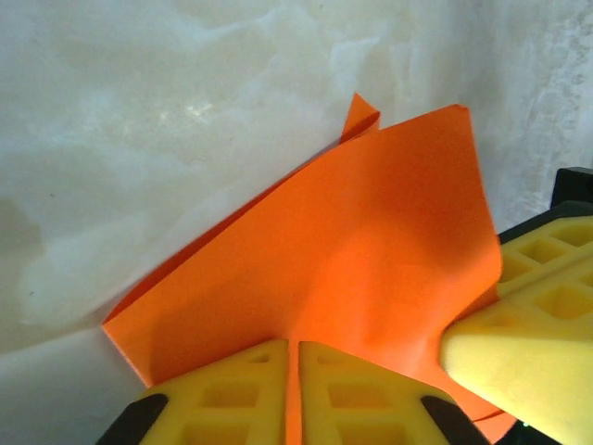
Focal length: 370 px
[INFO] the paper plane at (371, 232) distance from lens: 9.6 centimetres
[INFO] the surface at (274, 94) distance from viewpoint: 7.7 centimetres
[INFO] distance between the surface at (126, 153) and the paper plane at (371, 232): 6.2 centimetres
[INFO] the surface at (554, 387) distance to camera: 8.2 centimetres
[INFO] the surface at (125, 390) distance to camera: 6.7 centimetres
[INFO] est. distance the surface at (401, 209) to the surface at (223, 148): 4.9 centimetres
